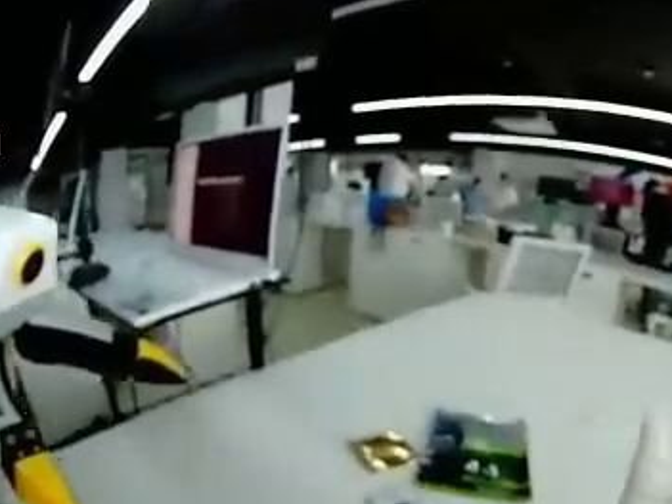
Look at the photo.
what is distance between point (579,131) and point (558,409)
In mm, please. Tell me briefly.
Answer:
Estimated: 4042 millimetres.
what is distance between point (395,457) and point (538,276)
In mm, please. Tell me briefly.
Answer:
Estimated: 1558 millimetres.
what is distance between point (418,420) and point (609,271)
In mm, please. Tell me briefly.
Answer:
Estimated: 2058 millimetres.
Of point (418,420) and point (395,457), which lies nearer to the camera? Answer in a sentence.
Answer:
That would be point (395,457).
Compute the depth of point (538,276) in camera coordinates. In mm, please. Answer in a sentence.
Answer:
It's roughly 1680 millimetres from the lens.
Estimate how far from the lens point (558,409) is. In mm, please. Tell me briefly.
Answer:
466 millimetres or so.
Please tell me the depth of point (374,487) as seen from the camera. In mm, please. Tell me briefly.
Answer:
Somewhere near 333 millimetres.
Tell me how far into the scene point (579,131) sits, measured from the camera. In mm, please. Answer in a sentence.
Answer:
Point (579,131) sits about 3543 millimetres away.
